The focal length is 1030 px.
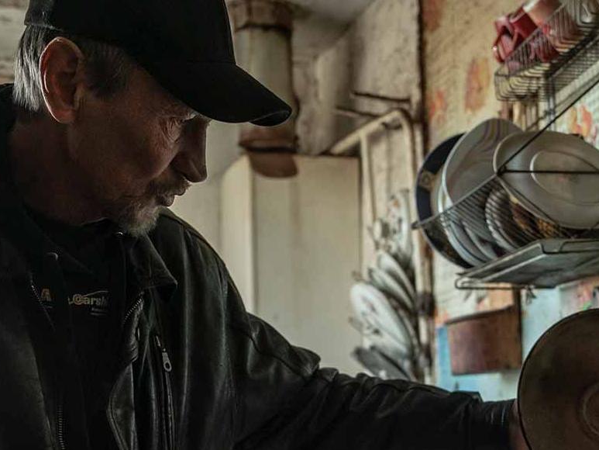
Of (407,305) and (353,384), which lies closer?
(353,384)

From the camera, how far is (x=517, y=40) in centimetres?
205

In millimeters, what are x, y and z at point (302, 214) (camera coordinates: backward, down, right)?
(-3250, -33, 10)

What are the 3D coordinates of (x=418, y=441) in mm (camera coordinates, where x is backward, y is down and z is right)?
(-1352, 284, 155)

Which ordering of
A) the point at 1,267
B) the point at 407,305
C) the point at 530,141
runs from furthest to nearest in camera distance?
the point at 407,305 → the point at 530,141 → the point at 1,267

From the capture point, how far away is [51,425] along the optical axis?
113 cm

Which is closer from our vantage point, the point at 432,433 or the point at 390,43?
the point at 432,433

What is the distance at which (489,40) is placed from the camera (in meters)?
2.46

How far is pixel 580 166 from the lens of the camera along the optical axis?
71.9 inches

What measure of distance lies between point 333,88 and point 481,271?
1.69 meters

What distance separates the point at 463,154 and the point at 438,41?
0.82 meters

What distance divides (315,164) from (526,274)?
55.9 inches

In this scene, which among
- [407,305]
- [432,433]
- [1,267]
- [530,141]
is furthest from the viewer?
[407,305]

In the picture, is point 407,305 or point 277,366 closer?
point 277,366

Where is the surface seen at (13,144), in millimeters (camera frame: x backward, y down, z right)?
(-1243, -97, -344)

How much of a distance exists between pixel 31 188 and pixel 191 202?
2384 mm

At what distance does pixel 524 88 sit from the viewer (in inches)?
84.8

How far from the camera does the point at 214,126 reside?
3.73m

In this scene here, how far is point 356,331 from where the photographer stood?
329cm

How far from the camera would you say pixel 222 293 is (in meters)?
1.42

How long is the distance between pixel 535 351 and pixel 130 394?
0.48 meters

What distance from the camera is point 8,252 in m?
1.15

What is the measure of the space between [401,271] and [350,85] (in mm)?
847
